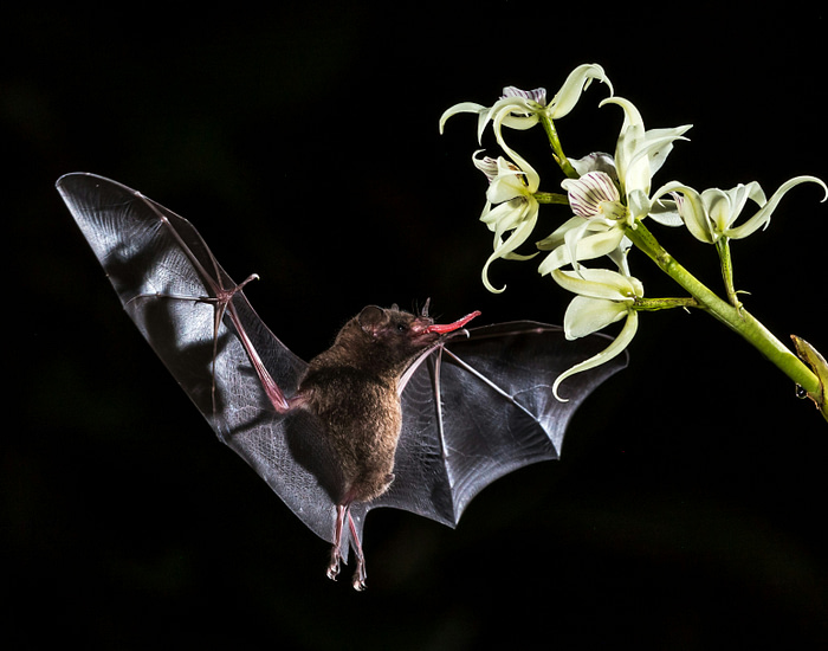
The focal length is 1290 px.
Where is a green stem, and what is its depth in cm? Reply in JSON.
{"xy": [725, 311], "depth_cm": 37.8}
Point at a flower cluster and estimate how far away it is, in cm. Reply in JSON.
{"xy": [603, 206], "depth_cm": 38.0}
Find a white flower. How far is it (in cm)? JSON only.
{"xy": [612, 194], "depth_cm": 38.1}
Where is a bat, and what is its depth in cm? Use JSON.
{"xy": [350, 391], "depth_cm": 45.2}
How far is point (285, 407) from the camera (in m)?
0.47
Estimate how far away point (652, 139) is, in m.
0.39
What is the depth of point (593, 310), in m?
0.39
